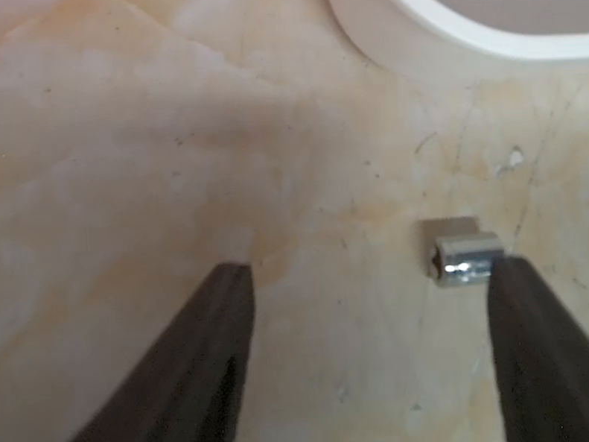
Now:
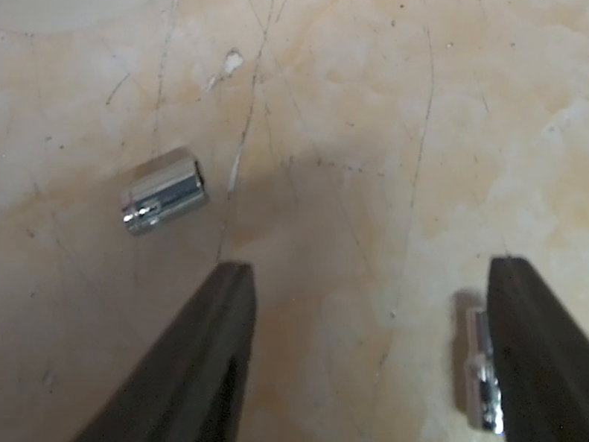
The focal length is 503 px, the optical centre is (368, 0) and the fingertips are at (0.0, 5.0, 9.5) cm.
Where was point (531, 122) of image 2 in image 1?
out of view
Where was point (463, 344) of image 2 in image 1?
out of view
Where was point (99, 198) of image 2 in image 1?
[400, 235]
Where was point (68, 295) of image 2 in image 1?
[367, 316]
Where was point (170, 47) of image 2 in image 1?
[469, 122]
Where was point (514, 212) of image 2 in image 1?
out of view
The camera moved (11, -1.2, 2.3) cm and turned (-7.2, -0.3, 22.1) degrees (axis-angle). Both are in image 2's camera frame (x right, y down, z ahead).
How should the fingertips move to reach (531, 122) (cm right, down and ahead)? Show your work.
Same point in image 1: out of view, so can't triangulate
Depth ≈ 16.7 cm
Right of the camera ≈ 5.4 cm
Down from the camera ≈ 3.8 cm
From the fingertips = (right, down, depth) - fingertips = (5.4, 3.8, 16.7) - (0.0, 5.0, 9.5) = (5.4, -1.2, 7.2) cm
Would closing now pinch that exact spot? no
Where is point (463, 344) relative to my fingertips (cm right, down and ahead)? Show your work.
Same point in image 1: out of view, so can't triangulate
Depth ≈ 14.1 cm
Right of the camera ≈ 2.7 cm
Down from the camera ≈ 9.0 cm
From the fingertips = (right, down, depth) - fingertips = (2.7, 9.0, 14.1) - (0.0, 5.0, 9.5) = (2.7, 4.0, 4.6) cm
Would closing now pinch that exact spot? no
